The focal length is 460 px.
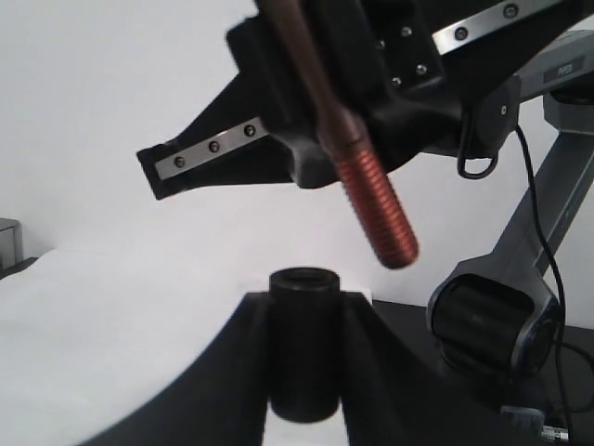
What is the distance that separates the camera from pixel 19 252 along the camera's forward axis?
0.840 meters

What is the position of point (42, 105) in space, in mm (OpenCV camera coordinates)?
(-422, -162, 765)

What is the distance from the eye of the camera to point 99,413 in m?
0.454

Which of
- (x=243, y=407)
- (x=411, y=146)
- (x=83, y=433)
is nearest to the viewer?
(x=243, y=407)

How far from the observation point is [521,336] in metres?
0.383

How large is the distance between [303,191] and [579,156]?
411 mm

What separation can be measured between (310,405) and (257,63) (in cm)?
7.8

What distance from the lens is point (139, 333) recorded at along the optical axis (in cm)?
60.2

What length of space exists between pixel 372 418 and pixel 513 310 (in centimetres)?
37.1

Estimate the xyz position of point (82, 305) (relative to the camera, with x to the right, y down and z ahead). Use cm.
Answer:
(-30.8, 14.6, 66.0)

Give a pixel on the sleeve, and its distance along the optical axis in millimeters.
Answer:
(303, 363), 103 millimeters

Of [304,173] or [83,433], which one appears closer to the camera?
[304,173]

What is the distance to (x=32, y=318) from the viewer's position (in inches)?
24.31

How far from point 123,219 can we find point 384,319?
470 millimetres

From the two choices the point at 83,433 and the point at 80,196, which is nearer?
the point at 83,433

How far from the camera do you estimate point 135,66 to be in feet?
2.376

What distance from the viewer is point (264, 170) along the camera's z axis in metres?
0.178

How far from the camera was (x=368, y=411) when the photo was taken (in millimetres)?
76
